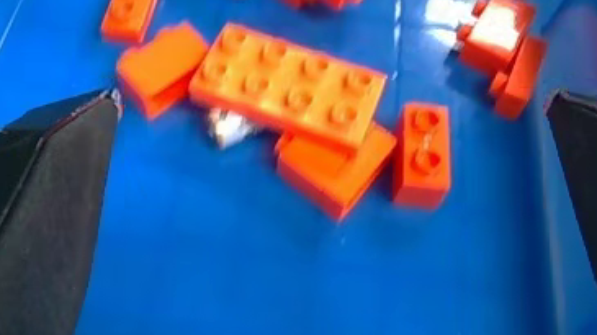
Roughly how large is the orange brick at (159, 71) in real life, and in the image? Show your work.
Actual span ≈ 3.2 cm
Edge pixels: (128, 93), (205, 41)
Apparent span = √((205 - 128)² + (93 - 41)²) = 93 px
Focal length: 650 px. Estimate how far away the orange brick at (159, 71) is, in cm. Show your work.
Distance = focal length × actual span / apparent span = 650 × 3.2 / 93 = 22.4 cm
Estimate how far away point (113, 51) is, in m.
0.23
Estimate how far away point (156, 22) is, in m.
0.24
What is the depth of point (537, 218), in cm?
20.7
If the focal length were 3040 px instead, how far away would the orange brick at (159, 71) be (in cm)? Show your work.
Distance = focal length × actual span / apparent span = 3040 × 3.2 / 93 = 104.6 cm
